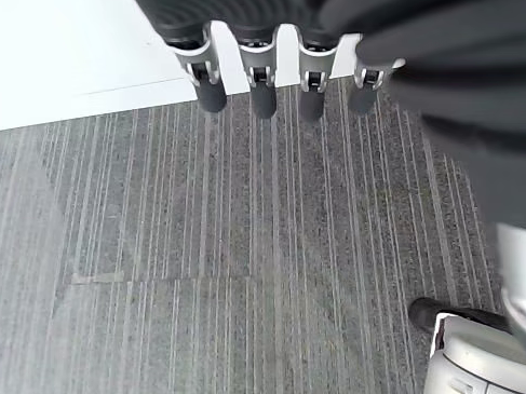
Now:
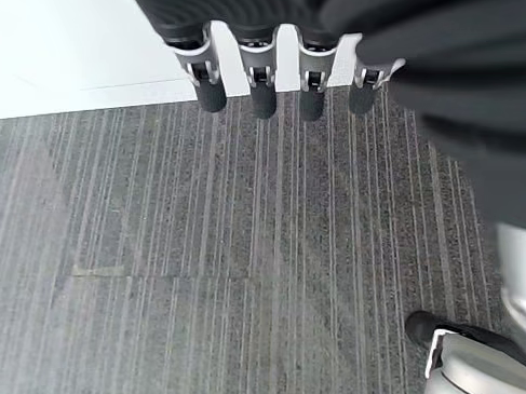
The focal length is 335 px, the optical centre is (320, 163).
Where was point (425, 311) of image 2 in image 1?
[427, 297]
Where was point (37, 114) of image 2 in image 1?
[29, 125]
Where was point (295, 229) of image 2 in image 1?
[293, 224]
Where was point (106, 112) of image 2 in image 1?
[98, 119]
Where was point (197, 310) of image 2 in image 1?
[199, 311]
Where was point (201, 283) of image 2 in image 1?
[202, 283]
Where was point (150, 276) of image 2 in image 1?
[151, 280]
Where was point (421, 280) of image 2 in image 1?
[422, 266]
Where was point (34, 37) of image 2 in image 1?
[20, 45]
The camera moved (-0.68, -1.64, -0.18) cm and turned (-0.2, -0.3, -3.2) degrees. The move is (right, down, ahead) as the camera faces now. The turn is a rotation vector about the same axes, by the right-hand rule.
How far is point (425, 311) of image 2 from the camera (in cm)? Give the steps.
Same point in image 1: (427, 297)
Lens distortion: small
Corrected for the turn = (427, 297) rotated by (0.2, 0.3, 3.2) degrees = (421, 302)
Parallax in y = 302 - 311 = -9 px, too small to triangulate
Depth by eye: about 58.3 cm
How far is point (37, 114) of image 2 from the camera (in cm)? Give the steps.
Same point in image 1: (29, 125)
Lens distortion: small
Corrected for the turn = (29, 125) rotated by (0.2, 0.3, 3.2) degrees = (35, 108)
Parallax in y = 108 - 114 = -6 px, too small to triangulate
Depth by eye: about 87.6 cm
